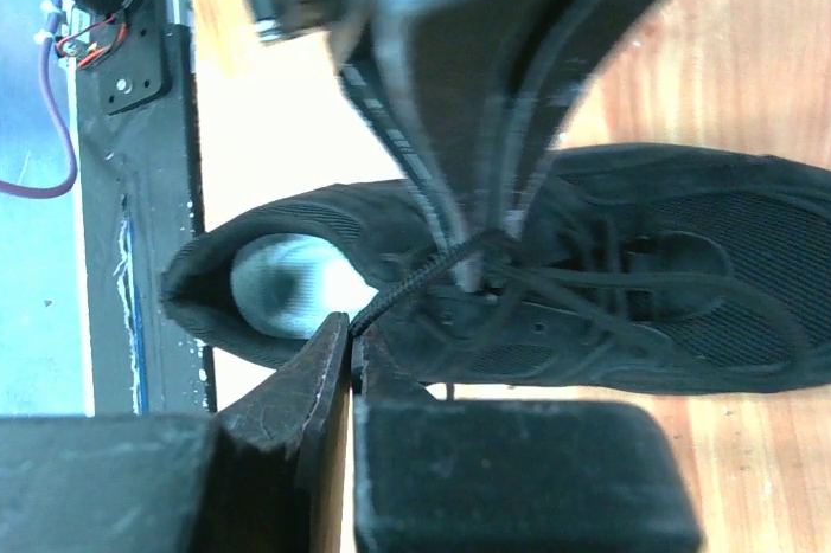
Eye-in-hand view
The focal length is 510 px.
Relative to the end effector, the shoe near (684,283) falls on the right.
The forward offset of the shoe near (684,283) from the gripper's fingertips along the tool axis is 0.017 metres.
